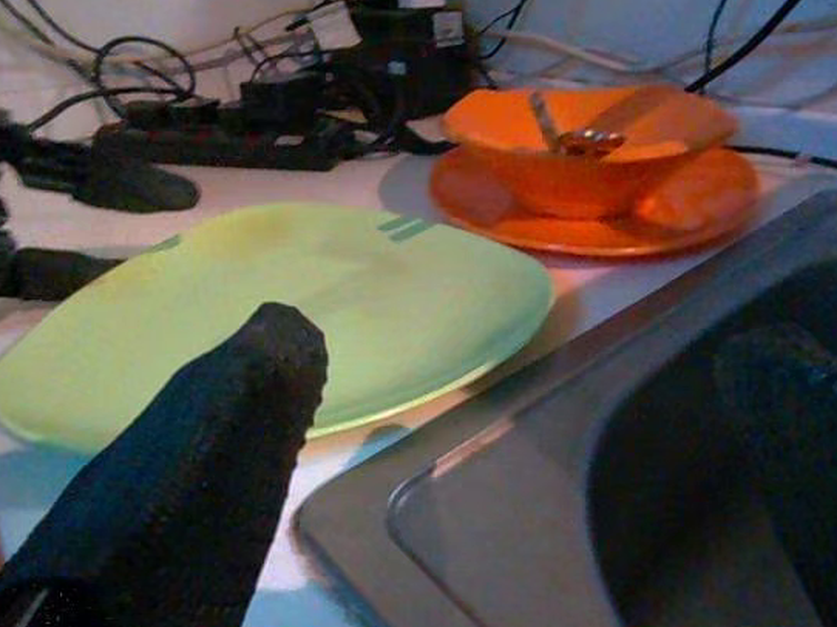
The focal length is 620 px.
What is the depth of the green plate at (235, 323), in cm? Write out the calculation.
Real size ≈ 23.1 cm
Edge pixels: (25, 337), (551, 304)
Size in pixels = sqrt((551 - 25)^2 + (337 - 304)^2) = 527 px
Depth = focal length * real size / size in pixels = 620 * 23.1 / 527 = 27.2 cm
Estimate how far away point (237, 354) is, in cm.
7.8
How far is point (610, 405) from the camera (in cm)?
23.9
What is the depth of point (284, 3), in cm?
73.3
